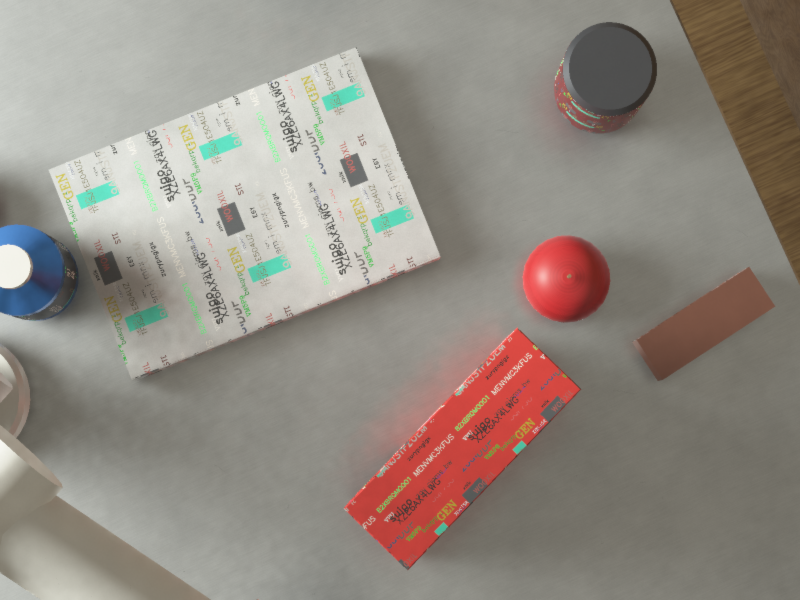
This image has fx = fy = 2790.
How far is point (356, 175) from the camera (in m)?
2.034
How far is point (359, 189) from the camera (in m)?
2.033
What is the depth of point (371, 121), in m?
2.036
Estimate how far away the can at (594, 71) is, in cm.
197.1
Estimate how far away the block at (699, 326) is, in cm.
203.6
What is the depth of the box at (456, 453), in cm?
184.1
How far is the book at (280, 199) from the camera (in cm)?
203.1
